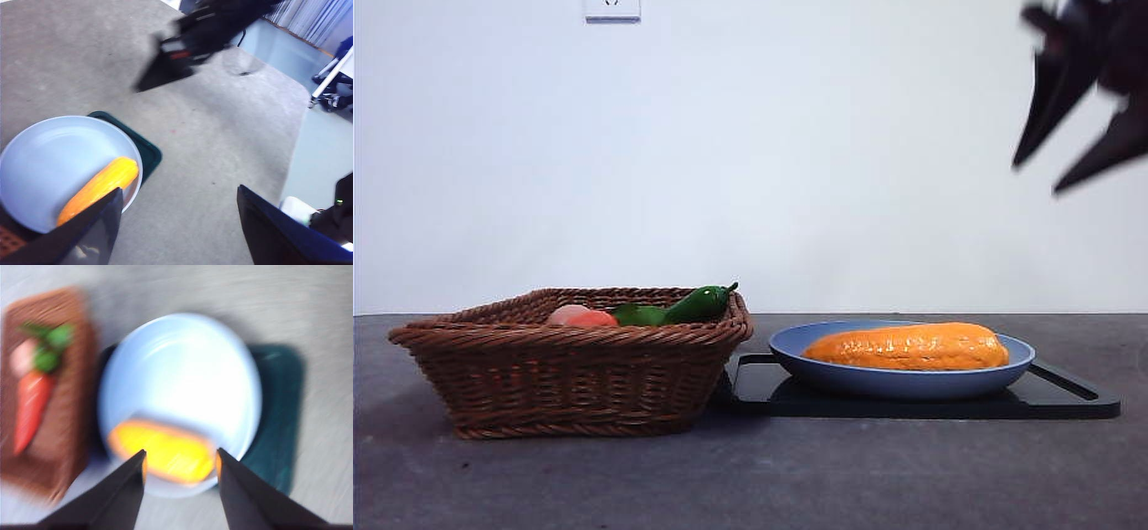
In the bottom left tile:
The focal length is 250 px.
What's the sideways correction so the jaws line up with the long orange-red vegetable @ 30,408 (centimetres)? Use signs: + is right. -22.8
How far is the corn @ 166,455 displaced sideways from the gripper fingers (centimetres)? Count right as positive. -1.5
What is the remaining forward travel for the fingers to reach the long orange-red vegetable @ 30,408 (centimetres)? 24.3
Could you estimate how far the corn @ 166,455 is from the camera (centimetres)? 25.0
